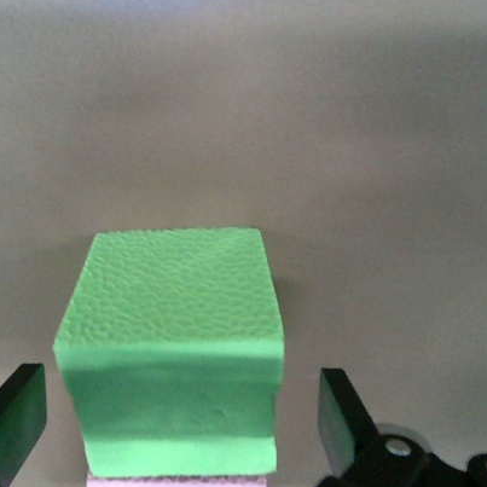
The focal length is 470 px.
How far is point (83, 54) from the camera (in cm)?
14.0
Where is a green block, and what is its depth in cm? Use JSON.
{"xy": [169, 342], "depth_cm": 11.3}
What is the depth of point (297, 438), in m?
0.226
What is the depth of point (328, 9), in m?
0.135
